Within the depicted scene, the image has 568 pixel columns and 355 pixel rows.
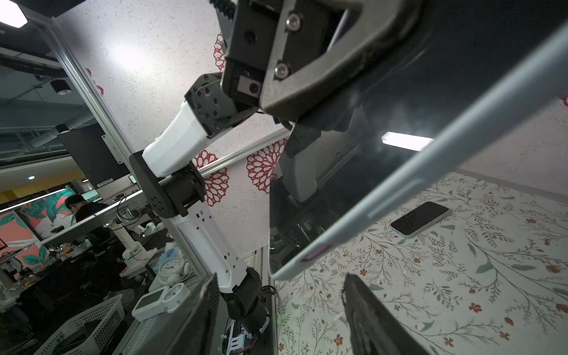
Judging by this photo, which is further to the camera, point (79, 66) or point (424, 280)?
point (79, 66)

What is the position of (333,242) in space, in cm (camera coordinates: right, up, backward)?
(1.8, -2.3, -6.9)

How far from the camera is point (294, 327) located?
0.46m

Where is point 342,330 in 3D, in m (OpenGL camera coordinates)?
(0.125, -0.306, -0.412)

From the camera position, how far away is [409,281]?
438mm

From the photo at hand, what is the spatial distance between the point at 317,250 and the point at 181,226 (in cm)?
38.8

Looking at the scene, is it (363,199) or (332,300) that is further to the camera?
(332,300)

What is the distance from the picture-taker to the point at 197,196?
0.41m

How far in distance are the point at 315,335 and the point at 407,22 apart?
52.3 cm

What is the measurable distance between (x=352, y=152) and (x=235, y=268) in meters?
0.45

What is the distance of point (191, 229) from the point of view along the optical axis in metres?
0.39

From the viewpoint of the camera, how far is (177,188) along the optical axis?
0.38 m

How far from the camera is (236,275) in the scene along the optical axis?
0.44m

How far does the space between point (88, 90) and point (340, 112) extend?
33.65 inches

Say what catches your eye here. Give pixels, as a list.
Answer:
- pale grey phone case [399, 184]

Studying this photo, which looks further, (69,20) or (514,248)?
(69,20)

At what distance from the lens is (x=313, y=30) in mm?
96

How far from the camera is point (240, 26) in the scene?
0.360 feet
